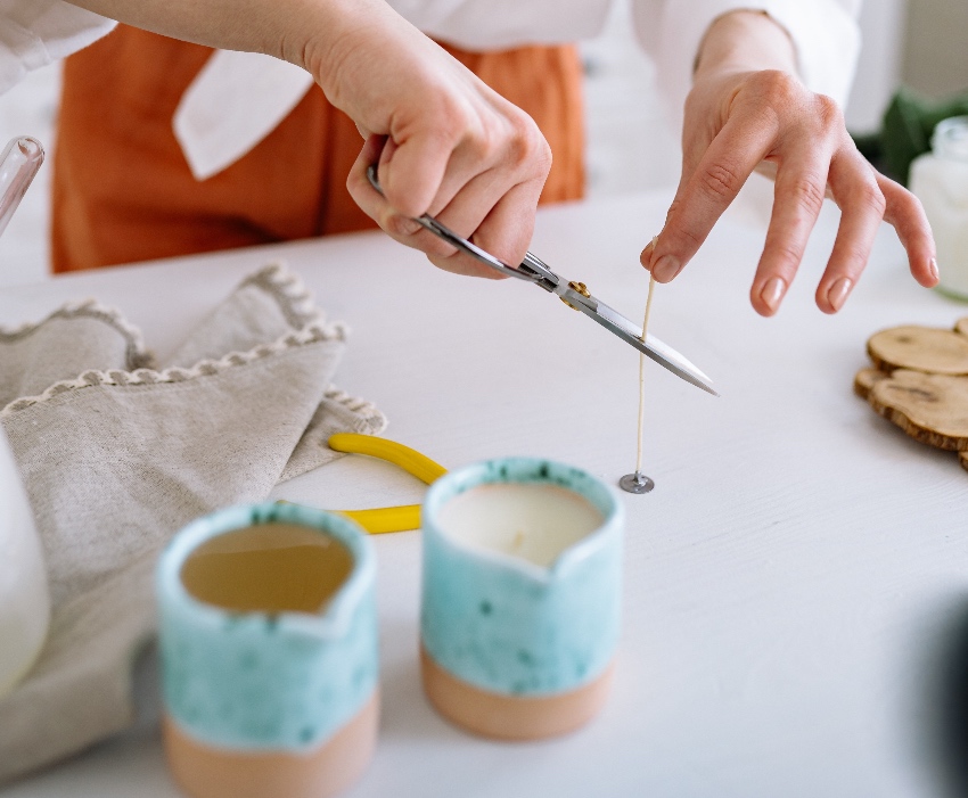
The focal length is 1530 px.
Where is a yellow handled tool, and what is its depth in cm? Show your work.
Location: (399, 459)
Edges: (370, 435), (405, 529)
Apparent size = √((405 - 370)² + (529 - 435)²) = 100 px
True size ≈ 4.2 cm
Distance = focal length · true size / apparent size = 1530 · 4.2 / 100 = 64.3 cm
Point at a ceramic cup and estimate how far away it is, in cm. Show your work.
Location: (521, 597)
Edges: (514, 738), (525, 460)
Apparent size = √((525 - 514)² + (738 - 460)²) = 278 px
True size ≈ 9.3 cm
Distance = focal length · true size / apparent size = 1530 · 9.3 / 278 = 51.2 cm
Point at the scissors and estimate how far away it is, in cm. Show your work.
Location: (572, 298)
Edges: (367, 175), (715, 394)
Apparent size = √((715 - 367)² + (394 - 175)²) = 411 px
True size ≈ 17.2 cm
Distance = focal length · true size / apparent size = 1530 · 17.2 / 411 = 64.0 cm
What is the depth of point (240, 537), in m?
0.51
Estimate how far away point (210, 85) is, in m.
0.89
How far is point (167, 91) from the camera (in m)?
0.94
